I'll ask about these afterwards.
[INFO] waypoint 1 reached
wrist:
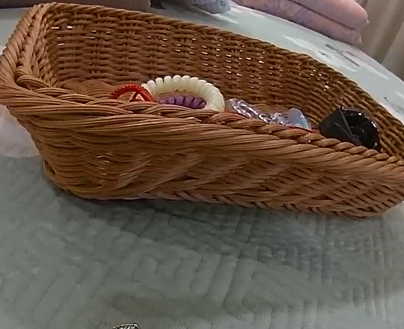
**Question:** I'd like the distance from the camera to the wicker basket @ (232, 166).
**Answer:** Approximately 0.170 m

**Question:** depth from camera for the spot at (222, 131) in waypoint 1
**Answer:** Approximately 0.131 m

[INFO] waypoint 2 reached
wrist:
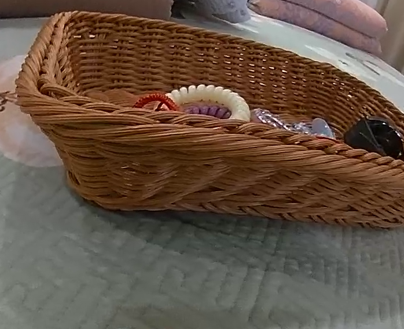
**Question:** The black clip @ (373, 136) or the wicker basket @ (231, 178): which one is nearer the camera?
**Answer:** The wicker basket

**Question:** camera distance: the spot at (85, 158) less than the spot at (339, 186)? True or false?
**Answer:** True

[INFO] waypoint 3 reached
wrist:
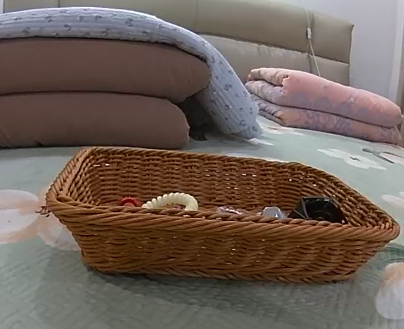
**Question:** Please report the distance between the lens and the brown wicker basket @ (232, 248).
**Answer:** Approximately 0.256 m

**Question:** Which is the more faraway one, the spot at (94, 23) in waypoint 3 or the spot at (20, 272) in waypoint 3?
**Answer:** The spot at (94, 23) in waypoint 3

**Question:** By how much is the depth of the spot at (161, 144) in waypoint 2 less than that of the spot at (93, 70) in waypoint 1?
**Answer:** 0.148 m

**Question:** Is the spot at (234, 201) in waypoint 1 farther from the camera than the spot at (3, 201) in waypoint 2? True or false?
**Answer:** True

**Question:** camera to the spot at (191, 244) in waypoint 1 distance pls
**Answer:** Approximately 0.167 m

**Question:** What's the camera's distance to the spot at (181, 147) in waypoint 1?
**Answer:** Approximately 0.135 m

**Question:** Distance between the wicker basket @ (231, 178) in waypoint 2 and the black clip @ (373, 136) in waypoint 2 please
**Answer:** Approximately 0.126 m

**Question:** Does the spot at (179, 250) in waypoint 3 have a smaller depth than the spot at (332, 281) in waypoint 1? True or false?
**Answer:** False

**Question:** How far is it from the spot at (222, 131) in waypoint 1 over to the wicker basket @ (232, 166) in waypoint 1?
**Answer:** Approximately 0.042 m

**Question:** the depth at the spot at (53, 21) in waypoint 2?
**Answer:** Approximately 0.214 m

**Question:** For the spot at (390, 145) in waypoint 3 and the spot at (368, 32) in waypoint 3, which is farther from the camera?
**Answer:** The spot at (368, 32) in waypoint 3

